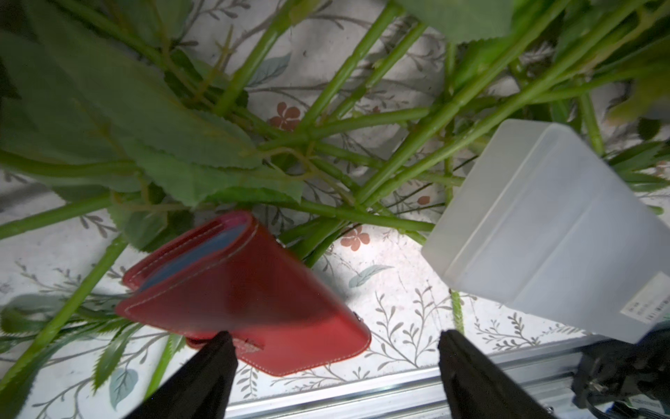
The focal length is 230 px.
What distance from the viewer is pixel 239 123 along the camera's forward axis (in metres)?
0.109

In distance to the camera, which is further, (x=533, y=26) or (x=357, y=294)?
(x=357, y=294)

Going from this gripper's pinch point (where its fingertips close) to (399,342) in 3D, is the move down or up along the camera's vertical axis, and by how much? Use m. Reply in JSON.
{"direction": "down", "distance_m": 0.041}

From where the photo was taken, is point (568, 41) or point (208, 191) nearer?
point (208, 191)

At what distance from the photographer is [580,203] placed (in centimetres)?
9.7

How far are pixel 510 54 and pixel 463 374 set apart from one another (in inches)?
4.69

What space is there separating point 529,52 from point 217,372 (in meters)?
0.203

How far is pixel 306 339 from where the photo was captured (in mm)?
117

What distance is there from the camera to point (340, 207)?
0.116 meters

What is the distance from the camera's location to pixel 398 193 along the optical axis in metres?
0.138

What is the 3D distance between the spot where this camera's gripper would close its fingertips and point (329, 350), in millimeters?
35

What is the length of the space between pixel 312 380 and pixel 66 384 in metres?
0.145

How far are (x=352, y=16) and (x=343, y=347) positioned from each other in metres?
0.153

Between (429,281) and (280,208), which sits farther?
(429,281)

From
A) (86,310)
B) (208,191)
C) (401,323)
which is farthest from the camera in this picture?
(401,323)

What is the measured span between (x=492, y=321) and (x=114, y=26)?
0.275 m

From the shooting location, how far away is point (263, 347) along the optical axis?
11.7 centimetres

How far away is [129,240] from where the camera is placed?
0.102 m

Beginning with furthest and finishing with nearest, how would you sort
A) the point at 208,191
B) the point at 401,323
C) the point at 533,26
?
1. the point at 401,323
2. the point at 533,26
3. the point at 208,191

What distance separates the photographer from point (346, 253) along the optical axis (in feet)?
0.469

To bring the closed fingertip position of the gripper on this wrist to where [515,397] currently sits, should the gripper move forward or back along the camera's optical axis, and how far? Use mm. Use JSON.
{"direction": "back", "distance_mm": 35}

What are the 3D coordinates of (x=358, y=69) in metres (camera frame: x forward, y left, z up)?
(0.114, -0.012, 0.064)

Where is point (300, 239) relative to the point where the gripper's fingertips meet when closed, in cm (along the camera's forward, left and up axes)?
(3.4, 1.9, 3.5)

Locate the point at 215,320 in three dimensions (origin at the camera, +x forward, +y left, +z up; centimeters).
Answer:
(10.1, 5.1, -4.4)

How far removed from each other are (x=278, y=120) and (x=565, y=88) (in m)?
0.142

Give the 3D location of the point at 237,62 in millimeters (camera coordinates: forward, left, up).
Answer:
(105, 43, 62)

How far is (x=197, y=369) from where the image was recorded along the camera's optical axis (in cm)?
7.4
